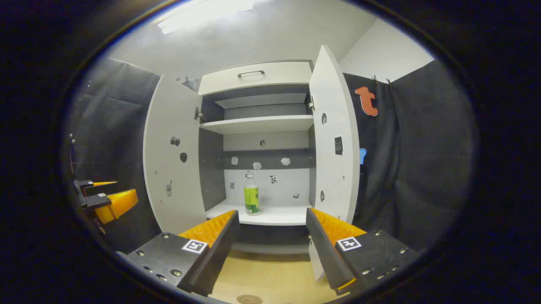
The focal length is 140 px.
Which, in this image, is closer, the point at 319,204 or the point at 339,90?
the point at 339,90

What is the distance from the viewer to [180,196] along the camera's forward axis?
36.7 cm

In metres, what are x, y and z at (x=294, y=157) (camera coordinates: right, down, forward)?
(0.137, 0.014, 0.772)

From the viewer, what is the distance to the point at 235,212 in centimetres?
13.9

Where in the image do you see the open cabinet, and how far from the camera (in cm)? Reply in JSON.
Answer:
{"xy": [258, 78], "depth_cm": 48.0}

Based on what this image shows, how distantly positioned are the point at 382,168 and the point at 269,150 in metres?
0.851

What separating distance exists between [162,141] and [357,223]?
4.306ft

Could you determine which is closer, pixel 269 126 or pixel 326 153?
pixel 326 153

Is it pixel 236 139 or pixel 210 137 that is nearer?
pixel 210 137

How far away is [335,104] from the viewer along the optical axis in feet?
0.833

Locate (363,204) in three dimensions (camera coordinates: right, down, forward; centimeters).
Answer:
(69.7, 42.4, 79.0)

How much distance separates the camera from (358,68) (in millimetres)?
1061

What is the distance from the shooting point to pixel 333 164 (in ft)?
0.996

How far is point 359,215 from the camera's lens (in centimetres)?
79.6

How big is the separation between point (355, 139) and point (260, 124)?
449 mm

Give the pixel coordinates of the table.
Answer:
(270,276)

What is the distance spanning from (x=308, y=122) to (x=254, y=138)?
355 mm

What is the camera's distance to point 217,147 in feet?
2.366

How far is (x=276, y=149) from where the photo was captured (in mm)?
784
